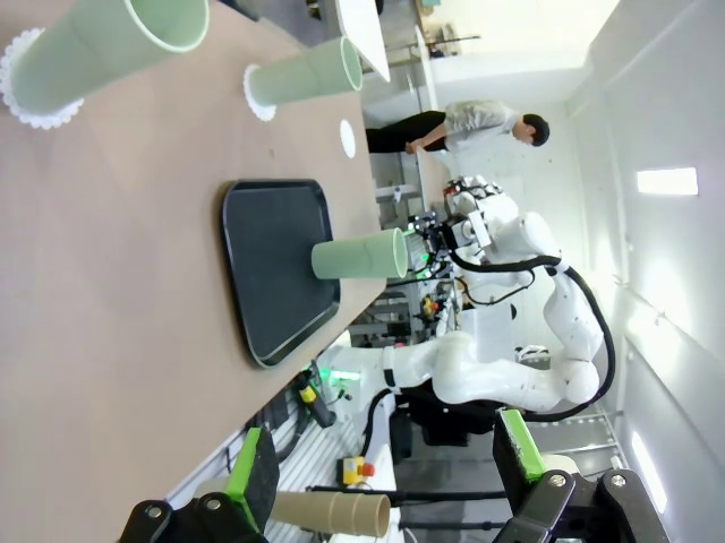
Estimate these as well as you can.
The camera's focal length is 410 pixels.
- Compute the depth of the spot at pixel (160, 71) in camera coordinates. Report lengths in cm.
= 39.5
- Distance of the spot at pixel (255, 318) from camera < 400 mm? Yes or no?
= no
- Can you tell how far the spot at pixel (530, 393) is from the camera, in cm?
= 95.2
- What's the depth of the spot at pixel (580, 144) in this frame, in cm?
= 442.1
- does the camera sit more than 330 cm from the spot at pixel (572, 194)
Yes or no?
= yes
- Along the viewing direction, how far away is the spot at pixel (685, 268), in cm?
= 243.6
